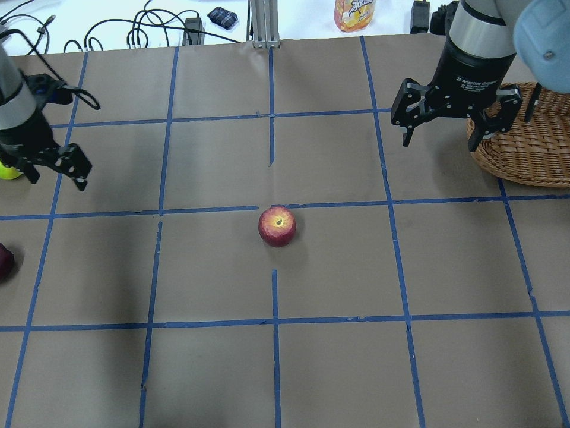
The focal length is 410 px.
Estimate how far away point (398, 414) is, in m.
0.709
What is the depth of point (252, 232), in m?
0.864
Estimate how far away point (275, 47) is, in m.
1.052
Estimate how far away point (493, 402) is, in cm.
71.3
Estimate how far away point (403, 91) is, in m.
0.535
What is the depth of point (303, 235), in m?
0.857
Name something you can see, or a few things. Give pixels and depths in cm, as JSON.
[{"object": "dark blue pouch", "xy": [227, 19], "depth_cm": 120.4}, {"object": "black power adapter", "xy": [189, 38], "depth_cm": 115.9}, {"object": "black cable bundle", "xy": [162, 19], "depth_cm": 122.1}, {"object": "aluminium frame post", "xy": [265, 32], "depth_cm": 102.4}, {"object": "orange juice bottle", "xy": [349, 15], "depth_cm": 114.1}]
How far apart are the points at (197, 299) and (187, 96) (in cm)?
50.5
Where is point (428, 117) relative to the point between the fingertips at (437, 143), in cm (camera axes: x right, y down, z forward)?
-3.7, -2.4, -6.1
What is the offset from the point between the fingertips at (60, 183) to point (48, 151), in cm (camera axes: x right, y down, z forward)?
3.0, -4.3, -9.6
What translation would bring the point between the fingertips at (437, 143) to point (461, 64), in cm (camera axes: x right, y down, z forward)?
-3.5, -6.2, -14.6
